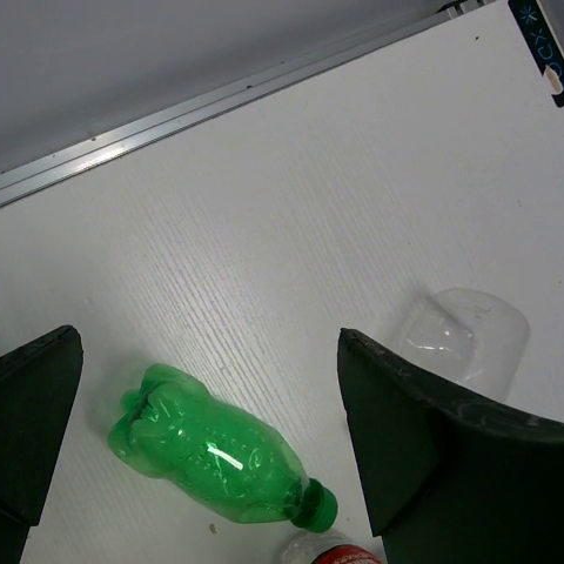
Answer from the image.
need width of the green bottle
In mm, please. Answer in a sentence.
I'd say 57 millimetres.
